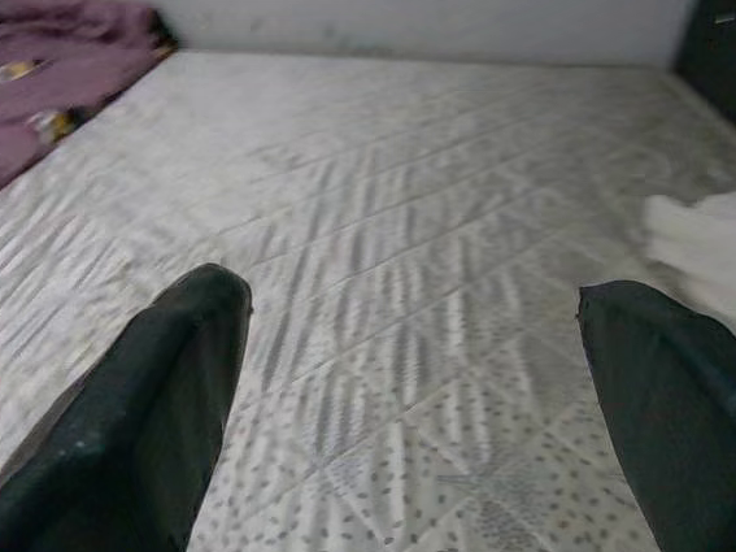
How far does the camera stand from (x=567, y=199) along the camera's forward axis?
0.830 meters

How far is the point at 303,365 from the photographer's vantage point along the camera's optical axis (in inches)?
22.28

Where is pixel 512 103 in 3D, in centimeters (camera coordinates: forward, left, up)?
(110.8, -30.3, 36.3)

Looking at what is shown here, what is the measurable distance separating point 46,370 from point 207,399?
22.85 inches

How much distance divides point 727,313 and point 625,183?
379 mm

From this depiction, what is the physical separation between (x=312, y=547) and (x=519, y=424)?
225 millimetres

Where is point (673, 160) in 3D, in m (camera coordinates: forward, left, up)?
(0.930, -0.541, 0.205)

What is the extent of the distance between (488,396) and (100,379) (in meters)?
0.511

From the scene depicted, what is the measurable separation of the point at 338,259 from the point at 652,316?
63.1 centimetres

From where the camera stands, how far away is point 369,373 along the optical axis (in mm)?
559

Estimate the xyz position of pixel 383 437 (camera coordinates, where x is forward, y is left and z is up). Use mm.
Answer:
(502, -15, -152)

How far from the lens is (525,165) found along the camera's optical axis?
911mm

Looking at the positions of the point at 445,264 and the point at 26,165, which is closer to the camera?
the point at 445,264

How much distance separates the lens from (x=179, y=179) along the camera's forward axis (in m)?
0.861

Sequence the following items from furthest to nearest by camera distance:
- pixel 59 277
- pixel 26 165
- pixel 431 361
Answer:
pixel 26 165 > pixel 59 277 > pixel 431 361

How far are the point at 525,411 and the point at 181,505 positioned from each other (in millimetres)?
499

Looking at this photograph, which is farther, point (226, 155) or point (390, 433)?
point (226, 155)

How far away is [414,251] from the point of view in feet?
2.364

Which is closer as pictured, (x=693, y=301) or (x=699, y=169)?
(x=693, y=301)

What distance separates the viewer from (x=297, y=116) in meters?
1.045

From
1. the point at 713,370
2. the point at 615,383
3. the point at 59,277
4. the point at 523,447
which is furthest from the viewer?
the point at 59,277

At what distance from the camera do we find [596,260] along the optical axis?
71.4cm

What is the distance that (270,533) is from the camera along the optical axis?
1.416 ft
